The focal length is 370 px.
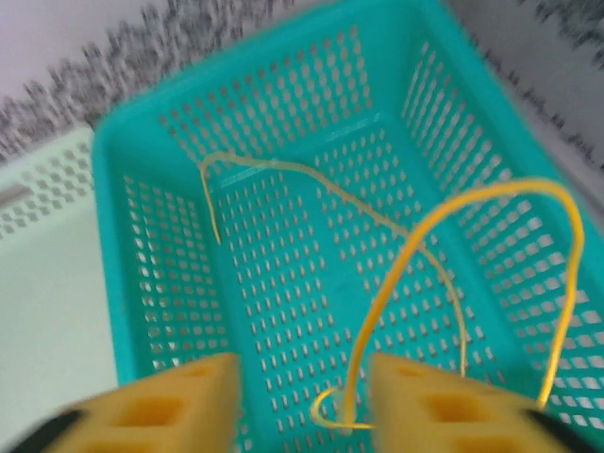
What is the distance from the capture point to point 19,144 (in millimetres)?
352

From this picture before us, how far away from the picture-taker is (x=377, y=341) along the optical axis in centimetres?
27.9

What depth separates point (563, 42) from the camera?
282 millimetres

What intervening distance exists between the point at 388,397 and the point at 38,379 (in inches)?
15.26

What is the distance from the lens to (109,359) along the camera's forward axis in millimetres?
328

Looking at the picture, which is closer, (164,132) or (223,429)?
(223,429)

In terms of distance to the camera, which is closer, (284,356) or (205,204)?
(284,356)

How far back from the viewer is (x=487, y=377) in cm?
25.4

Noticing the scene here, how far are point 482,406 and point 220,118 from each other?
27.2 cm

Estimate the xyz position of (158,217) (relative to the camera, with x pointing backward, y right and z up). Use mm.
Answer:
(-282, -110, 10)

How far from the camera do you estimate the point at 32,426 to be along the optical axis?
1.073ft

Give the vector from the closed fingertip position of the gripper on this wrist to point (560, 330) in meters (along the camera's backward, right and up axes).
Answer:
(-0.103, 0.137, -0.018)

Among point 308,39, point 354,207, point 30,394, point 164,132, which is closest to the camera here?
point 308,39

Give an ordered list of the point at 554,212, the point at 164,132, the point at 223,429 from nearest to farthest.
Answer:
the point at 223,429
the point at 554,212
the point at 164,132

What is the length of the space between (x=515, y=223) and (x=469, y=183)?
0.05 metres

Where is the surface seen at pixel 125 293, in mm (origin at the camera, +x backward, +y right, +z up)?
(-226, -108, -39)

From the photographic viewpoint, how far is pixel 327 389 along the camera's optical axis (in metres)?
0.27

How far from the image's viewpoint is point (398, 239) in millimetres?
297

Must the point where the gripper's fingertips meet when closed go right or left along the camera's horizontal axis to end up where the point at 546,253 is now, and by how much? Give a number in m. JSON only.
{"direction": "right", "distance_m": 0.129}

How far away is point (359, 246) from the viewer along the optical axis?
303 mm

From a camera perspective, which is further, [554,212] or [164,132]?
[164,132]

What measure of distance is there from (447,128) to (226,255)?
0.670 feet

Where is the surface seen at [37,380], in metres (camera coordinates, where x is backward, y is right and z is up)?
(-0.340, -0.245, -0.139)

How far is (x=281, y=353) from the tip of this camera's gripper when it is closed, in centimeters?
20.9

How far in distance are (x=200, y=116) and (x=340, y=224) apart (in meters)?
0.14

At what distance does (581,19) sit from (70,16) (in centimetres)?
37.9

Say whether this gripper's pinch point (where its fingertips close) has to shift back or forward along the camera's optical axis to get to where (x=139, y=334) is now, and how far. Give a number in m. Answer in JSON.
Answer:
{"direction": "forward", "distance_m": 0.127}
